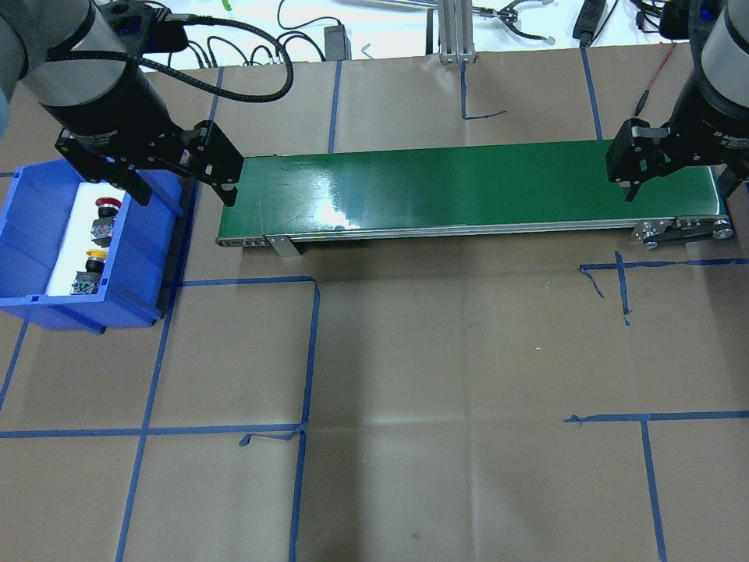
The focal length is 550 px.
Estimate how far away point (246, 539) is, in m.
0.740
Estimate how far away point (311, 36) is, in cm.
119.2
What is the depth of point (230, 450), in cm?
79.1
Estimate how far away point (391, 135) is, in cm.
100.5
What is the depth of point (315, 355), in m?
0.841
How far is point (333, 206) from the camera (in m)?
0.867
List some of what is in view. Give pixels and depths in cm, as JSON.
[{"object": "red mushroom push button", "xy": [108, 208], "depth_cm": 89.9}, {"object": "aluminium frame post", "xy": [455, 17], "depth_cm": 97.4}, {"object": "black power adapter", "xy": [338, 48], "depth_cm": 120.0}]
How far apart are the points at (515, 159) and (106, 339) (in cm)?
71.7
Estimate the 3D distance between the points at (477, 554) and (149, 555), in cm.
44.5
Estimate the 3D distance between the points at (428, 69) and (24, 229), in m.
0.736
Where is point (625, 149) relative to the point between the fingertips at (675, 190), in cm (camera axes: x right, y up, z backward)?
-7.4, 2.1, 8.0
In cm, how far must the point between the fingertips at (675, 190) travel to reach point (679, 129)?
12.3
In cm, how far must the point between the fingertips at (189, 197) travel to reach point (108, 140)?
14.0
